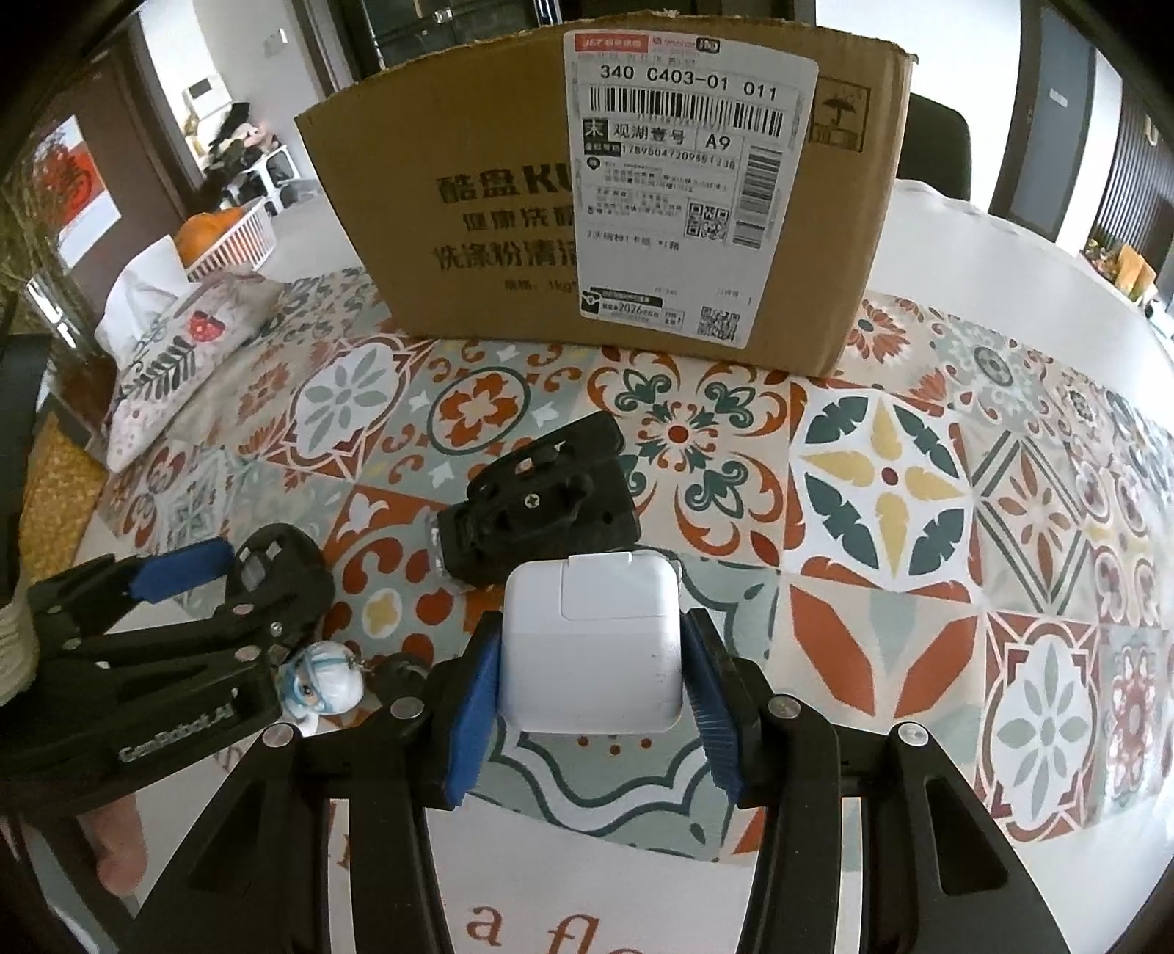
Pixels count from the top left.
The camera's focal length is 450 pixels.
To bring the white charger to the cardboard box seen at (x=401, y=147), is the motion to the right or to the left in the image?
Left

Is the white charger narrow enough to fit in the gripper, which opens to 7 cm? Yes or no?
Yes

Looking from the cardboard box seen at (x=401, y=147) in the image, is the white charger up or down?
Down

